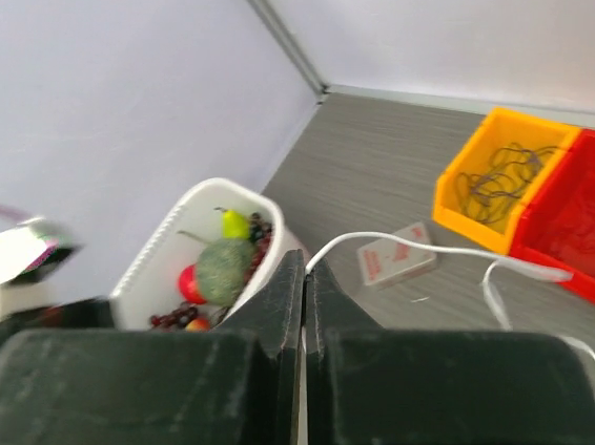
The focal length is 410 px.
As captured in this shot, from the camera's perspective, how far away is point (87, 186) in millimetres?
718

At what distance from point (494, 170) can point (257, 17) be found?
0.549 meters

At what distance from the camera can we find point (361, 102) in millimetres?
852

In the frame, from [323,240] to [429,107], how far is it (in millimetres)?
315

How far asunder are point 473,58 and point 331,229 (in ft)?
1.189

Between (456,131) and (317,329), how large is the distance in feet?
2.238

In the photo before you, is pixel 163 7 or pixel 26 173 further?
pixel 163 7

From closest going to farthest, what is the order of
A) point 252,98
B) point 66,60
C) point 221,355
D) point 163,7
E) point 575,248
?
1. point 221,355
2. point 575,248
3. point 66,60
4. point 163,7
5. point 252,98

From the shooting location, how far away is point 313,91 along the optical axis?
0.972 m

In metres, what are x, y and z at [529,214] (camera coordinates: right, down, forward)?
(0.277, -0.009, 0.479)

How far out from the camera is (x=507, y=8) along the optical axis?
1.711 ft

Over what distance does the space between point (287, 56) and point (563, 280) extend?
2.283ft

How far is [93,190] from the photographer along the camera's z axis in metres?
0.725

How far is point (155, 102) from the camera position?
2.447 feet

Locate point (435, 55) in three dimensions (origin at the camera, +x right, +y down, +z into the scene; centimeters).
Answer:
(23.2, -28.2, 67.5)

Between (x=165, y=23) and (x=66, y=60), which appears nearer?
(x=66, y=60)

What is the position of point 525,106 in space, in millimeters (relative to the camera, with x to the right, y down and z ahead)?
(373, -190, 652)

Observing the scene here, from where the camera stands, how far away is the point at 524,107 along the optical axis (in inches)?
25.68

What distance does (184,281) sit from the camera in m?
0.762

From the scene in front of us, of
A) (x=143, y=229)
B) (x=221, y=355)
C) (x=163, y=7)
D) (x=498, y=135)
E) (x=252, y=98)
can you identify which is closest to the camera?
(x=221, y=355)

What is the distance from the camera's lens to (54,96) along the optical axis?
64.1 centimetres

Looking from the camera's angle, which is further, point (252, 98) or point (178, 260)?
point (252, 98)

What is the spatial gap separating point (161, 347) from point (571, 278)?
53.5 centimetres
